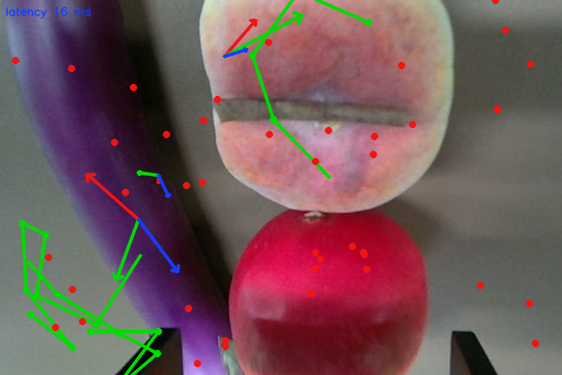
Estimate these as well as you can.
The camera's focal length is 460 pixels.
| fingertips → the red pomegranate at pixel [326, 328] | 0.021 m. |
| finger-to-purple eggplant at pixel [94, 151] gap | 0.110 m. |
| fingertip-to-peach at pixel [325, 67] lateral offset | 0.004 m right. |
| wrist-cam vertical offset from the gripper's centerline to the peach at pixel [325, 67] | 0.092 m up. |
